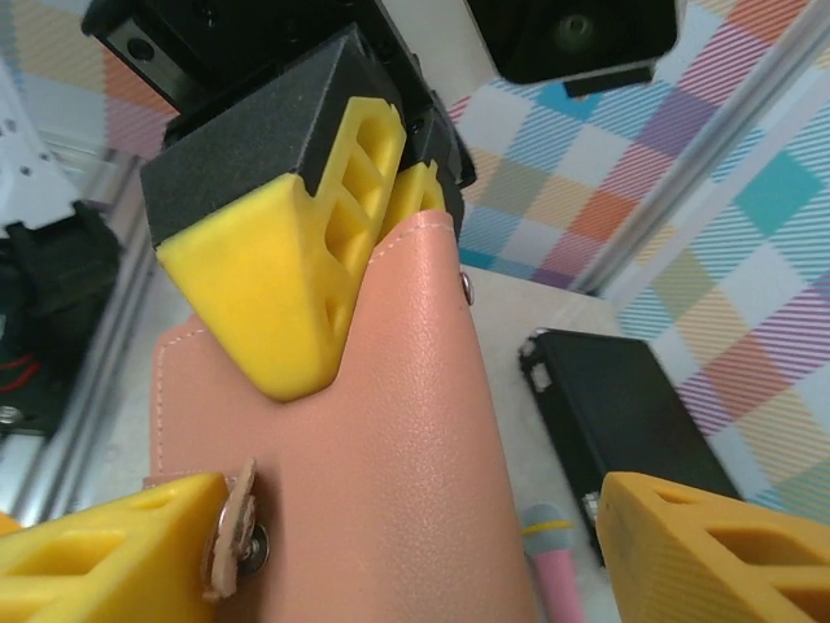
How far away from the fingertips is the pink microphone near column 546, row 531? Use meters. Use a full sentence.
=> The distance from the fingertips to the pink microphone near column 546, row 531 is 0.445m.
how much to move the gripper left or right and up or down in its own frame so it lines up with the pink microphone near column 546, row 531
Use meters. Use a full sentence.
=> To line the gripper up with the pink microphone near column 546, row 531 in its own frame, it should move 0.128m right and 0.327m down.
